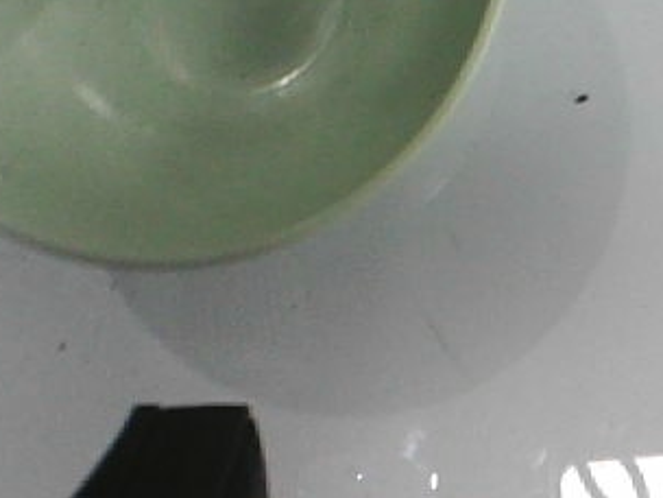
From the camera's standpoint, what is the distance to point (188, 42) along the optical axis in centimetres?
27.5

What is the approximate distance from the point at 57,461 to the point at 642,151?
0.534ft

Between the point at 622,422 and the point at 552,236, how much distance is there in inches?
1.90

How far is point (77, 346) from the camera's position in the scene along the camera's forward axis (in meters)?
0.28

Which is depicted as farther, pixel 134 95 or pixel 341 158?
pixel 134 95

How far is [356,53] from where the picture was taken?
0.26 meters

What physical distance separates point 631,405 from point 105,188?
13.4cm

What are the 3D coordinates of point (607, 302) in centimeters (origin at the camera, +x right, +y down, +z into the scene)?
(6.8, 1.3, 26.0)

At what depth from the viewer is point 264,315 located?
271 millimetres

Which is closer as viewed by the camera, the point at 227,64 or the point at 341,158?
the point at 341,158

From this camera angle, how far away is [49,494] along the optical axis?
0.28 m

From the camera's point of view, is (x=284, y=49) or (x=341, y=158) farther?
(x=284, y=49)

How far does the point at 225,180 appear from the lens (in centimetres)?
25.2

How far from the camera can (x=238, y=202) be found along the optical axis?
24.2 centimetres

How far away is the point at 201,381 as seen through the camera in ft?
0.89

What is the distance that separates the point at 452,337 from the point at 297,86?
7.3cm

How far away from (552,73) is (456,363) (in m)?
0.08

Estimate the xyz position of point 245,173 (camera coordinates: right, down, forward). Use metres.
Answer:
(-0.020, -0.018, 0.252)

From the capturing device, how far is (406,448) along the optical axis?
0.872 feet

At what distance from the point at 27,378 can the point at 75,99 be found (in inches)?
2.76

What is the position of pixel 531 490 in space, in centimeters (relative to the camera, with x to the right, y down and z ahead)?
(4.9, 5.9, 26.2)
